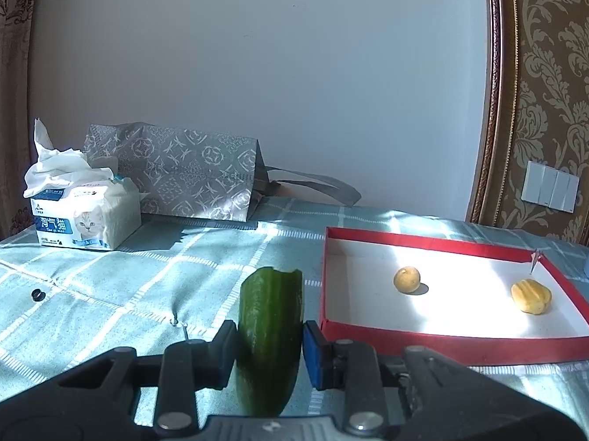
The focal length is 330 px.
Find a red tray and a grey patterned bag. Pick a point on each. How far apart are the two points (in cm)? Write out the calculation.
Red tray: at (457, 342), depth ~ 20.7 cm
Grey patterned bag: at (194, 176), depth ~ 45.3 cm
Gap across the image ~ 30.3 cm
Depth gap = 45.3 - 20.7 = 24.6 cm
Total distance = sqrt(gap across the image**2 + depth gap**2) = sqrt(30.3**2 + 24.6**2) = 39.0 cm
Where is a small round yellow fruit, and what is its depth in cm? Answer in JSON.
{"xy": [407, 279], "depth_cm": 30.1}
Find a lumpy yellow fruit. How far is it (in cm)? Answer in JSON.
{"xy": [530, 296], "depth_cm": 27.5}
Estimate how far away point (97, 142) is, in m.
0.444
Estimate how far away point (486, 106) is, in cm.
49.8
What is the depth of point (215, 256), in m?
0.372
